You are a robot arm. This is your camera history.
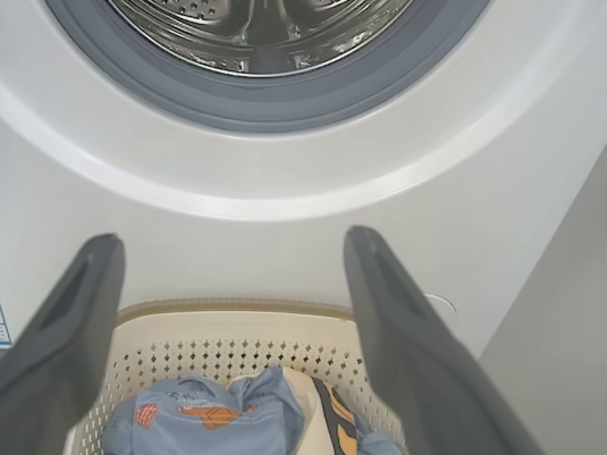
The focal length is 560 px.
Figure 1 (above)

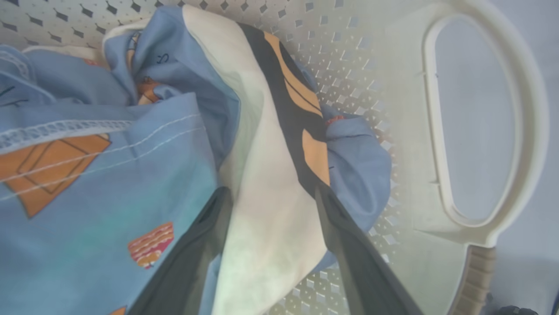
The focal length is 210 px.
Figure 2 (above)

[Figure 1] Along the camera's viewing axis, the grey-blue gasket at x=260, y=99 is 432 mm out.
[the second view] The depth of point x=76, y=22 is 101 mm.
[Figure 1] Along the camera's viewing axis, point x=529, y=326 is 750 mm out.
